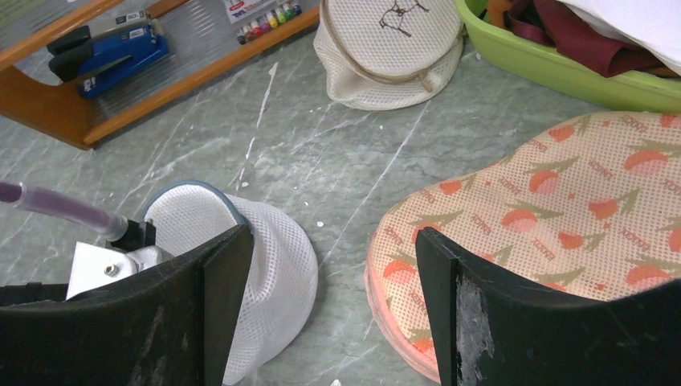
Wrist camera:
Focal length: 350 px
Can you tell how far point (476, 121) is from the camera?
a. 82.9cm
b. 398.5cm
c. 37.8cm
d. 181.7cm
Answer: c
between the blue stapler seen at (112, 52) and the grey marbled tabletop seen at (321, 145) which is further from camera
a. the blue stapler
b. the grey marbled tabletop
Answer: a
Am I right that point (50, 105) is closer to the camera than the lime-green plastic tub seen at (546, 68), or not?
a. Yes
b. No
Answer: b
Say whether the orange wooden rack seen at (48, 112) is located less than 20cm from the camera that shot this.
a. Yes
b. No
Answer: b
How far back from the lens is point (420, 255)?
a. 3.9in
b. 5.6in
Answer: b
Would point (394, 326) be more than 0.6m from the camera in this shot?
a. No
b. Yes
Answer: a
